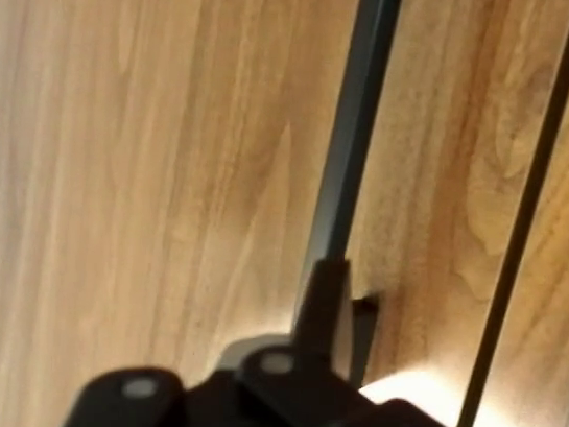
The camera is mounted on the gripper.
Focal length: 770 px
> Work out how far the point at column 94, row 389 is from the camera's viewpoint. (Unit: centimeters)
Close to 11.3 centimeters.
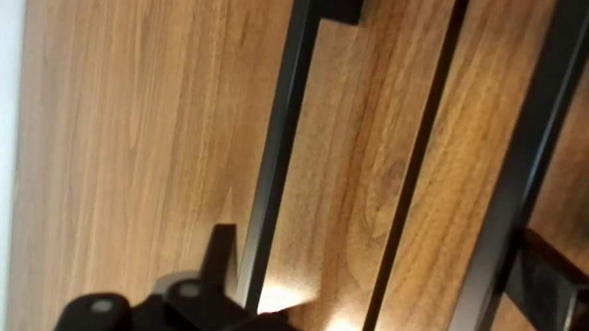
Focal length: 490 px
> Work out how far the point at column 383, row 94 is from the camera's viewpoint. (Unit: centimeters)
Close to 22.0 centimeters.
